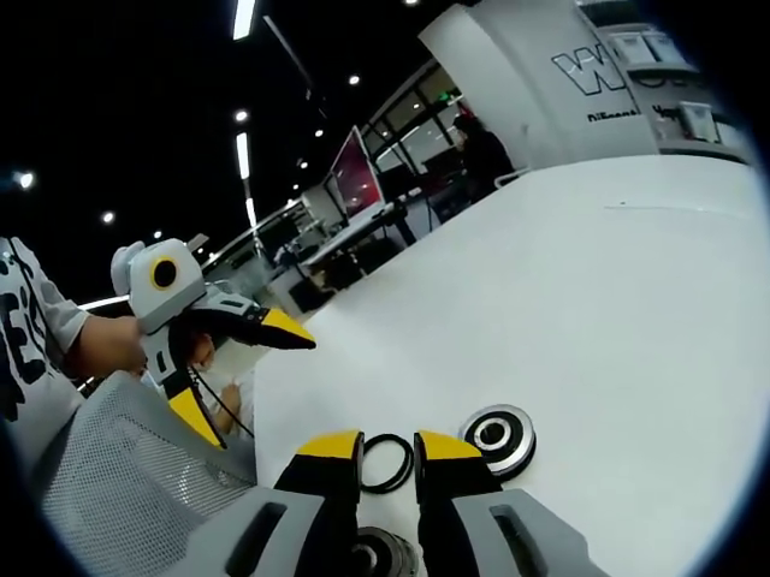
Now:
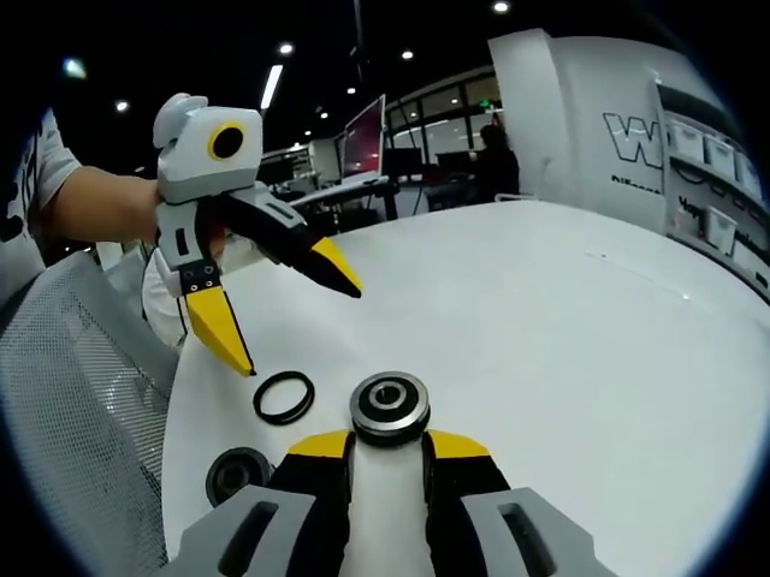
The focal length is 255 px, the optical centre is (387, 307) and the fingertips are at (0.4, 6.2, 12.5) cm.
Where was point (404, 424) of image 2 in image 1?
[515, 459]
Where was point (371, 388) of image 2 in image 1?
[474, 430]
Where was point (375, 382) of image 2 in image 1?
[478, 422]
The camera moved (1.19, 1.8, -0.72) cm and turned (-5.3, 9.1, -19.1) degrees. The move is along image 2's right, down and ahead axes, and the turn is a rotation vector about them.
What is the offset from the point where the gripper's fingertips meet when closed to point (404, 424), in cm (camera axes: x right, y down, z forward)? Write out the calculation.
In image 1: (515, 459)
Lens distortion: too large to triangulate
Depth ≈ 11.0 cm
Right of the camera ≈ 0.8 cm
Down from the camera ≈ 5.5 cm
From the fingertips = (right, down, depth) - fingertips = (0.8, 5.5, 11.0) - (0.4, 6.2, 12.5) = (0.4, -0.7, -1.5) cm
Would closing now pinch that exact spot? yes
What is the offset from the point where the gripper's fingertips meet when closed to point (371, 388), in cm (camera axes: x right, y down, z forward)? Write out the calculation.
In image 1: (474, 430)
Lens distortion: too large to triangulate
Depth ≈ 13.2 cm
Right of the camera ≈ -0.9 cm
Down from the camera ≈ 4.4 cm
From the fingertips = (right, down, depth) - fingertips = (-0.9, 4.4, 13.2) - (0.4, 6.2, 12.5) = (-1.3, -1.8, 0.7) cm
Would closing now pinch that exact spot? maybe
